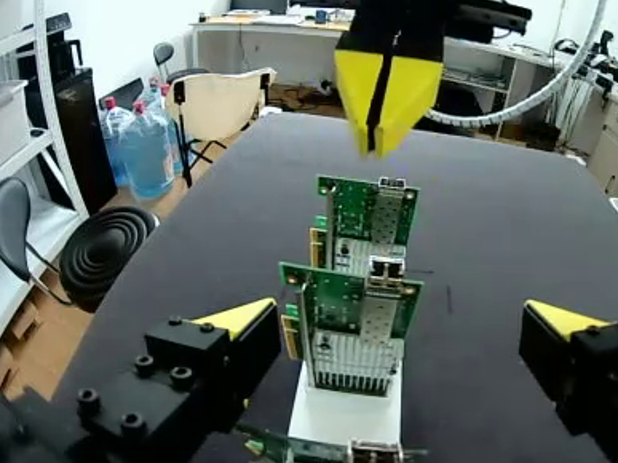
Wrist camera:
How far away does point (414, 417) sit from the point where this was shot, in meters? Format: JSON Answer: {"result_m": 0.225}
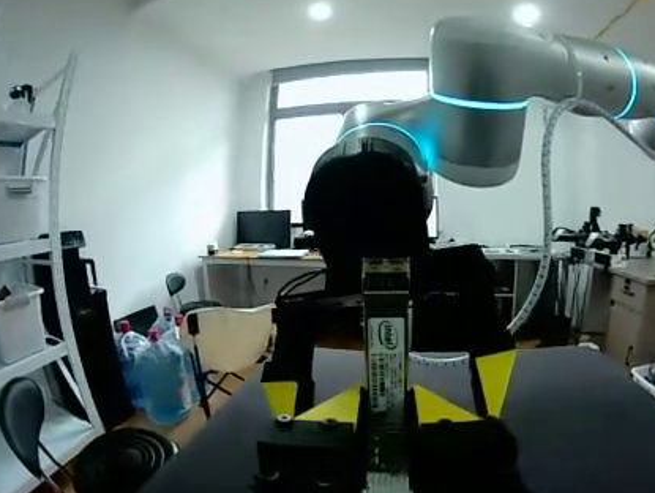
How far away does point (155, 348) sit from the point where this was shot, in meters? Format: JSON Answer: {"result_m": 1.504}
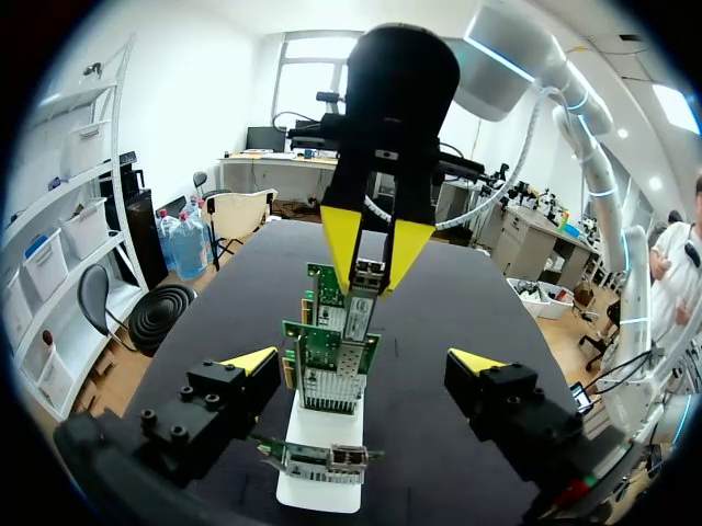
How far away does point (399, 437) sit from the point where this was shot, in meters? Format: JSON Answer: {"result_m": 0.205}
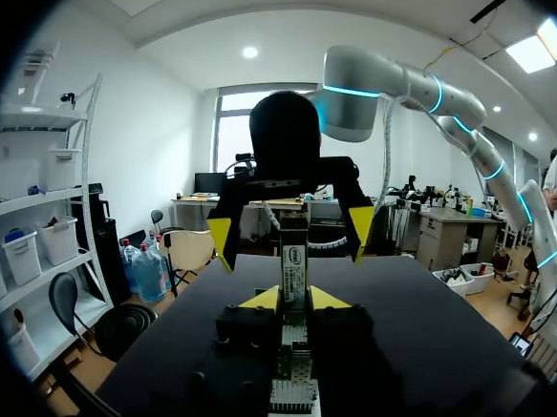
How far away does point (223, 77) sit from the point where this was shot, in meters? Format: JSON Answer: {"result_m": 2.506}
